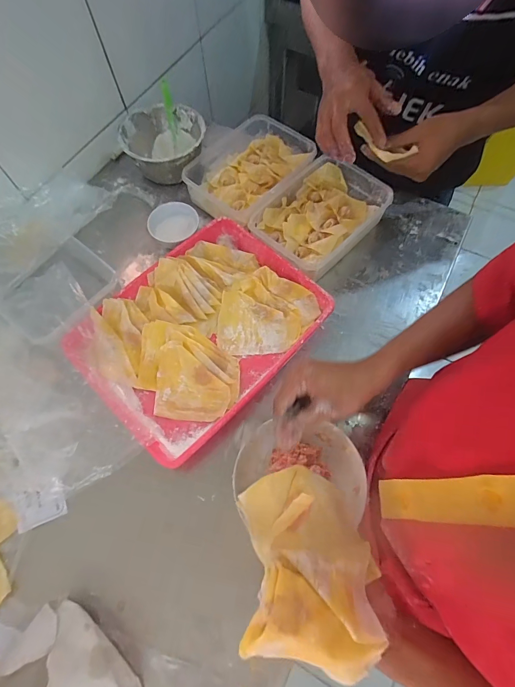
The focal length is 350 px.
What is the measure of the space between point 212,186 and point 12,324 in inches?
16.88

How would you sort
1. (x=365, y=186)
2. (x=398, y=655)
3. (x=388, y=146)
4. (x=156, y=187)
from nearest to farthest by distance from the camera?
(x=398, y=655)
(x=388, y=146)
(x=365, y=186)
(x=156, y=187)

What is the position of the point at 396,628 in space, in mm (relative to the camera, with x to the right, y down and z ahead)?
(129, 263, 321)

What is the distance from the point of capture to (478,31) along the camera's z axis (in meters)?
0.493

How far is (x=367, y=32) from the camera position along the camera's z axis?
0.445m

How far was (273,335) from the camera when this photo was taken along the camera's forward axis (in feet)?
1.920

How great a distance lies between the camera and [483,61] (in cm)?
53.2

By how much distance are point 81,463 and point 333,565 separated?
1.134 ft

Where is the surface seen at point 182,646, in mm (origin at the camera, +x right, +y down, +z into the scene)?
(-92, 373, 429)

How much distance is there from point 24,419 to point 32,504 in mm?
119

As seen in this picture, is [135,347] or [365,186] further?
[365,186]

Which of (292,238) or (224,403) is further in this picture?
(292,238)

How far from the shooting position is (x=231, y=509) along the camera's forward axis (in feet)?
1.587

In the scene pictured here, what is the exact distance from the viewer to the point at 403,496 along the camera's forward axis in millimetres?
323

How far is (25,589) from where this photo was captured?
45.4 cm

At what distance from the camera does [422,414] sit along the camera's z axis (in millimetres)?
337

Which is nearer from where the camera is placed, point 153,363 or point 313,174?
point 153,363

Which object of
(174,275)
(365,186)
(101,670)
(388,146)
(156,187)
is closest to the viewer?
(101,670)

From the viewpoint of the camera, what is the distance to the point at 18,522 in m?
0.478

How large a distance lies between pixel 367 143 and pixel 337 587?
566mm

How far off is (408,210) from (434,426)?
533mm

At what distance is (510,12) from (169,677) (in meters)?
0.968

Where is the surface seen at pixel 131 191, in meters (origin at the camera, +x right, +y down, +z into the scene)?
(-0.263, -0.317, 0.728)
